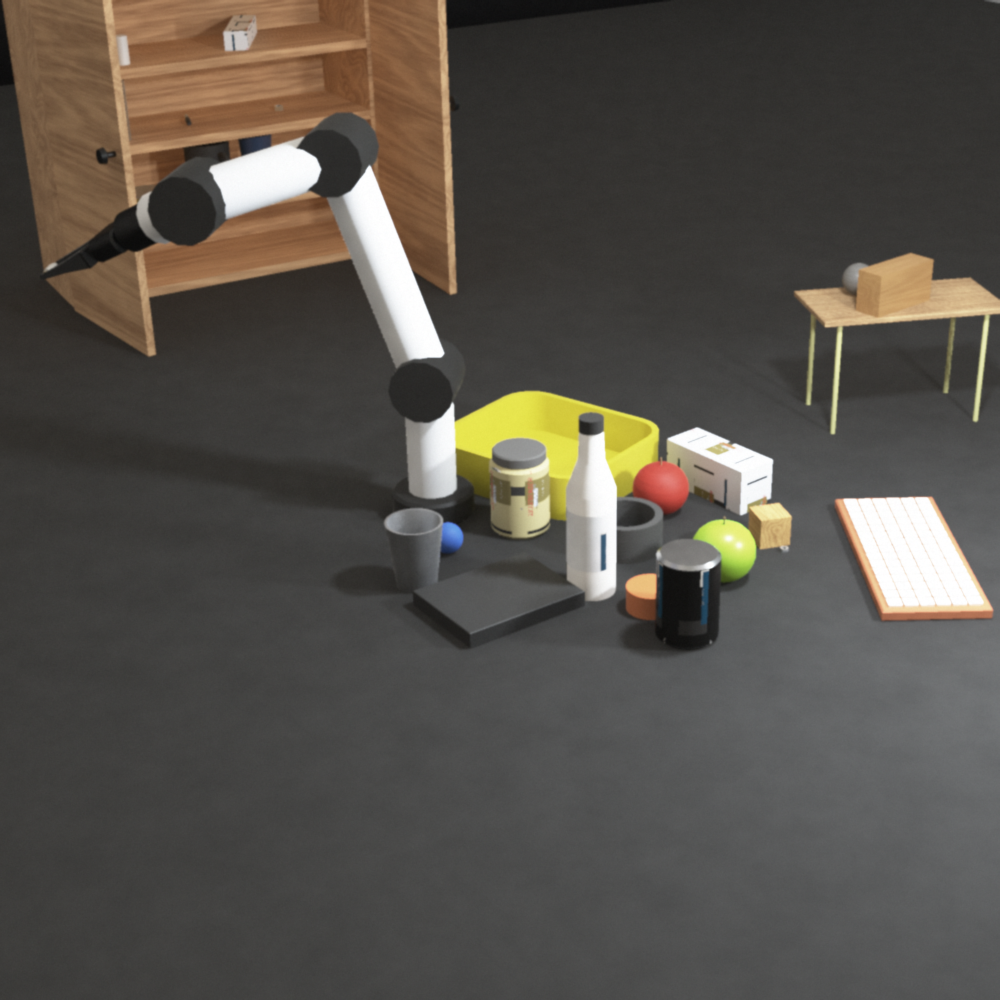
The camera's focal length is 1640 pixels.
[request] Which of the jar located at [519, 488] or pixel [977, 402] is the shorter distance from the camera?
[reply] The jar located at [519, 488]
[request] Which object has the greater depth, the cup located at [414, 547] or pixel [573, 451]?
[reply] Pixel [573, 451]
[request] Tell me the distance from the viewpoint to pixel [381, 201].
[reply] Around 2.04 m
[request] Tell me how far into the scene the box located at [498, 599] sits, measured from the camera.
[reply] Around 1.96 m
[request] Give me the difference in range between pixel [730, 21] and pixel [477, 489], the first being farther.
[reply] Around 3.17 m
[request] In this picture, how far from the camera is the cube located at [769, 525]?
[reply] Around 2.09 m
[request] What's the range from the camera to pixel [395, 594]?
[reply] Around 2.02 m
